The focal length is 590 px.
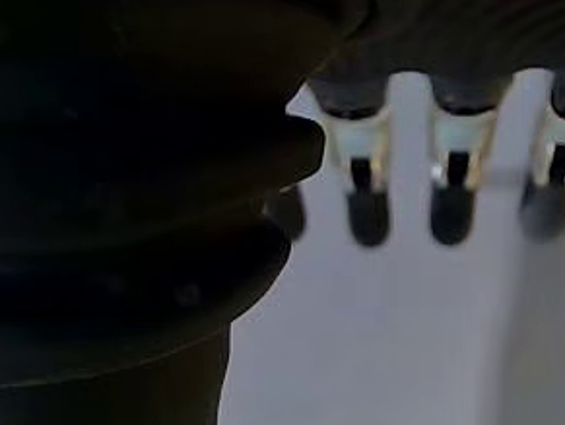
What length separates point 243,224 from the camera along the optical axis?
0.077 meters

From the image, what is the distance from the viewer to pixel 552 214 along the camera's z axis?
161 mm

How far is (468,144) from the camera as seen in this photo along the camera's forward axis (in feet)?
0.474

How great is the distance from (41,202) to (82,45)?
0.014m

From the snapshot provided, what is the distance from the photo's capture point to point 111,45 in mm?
56

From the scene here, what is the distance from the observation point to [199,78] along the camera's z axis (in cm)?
6.2

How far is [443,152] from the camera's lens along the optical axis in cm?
15.0

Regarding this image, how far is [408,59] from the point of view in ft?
0.309

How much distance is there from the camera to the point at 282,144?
0.073 m

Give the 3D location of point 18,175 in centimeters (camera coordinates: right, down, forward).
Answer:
(-2.3, -0.3, 5.7)

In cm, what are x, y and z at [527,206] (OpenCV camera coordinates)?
(6.8, -0.2, 15.7)

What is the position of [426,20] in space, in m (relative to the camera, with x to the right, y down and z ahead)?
(0.021, -0.027, 0.086)

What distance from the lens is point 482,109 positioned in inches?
5.05
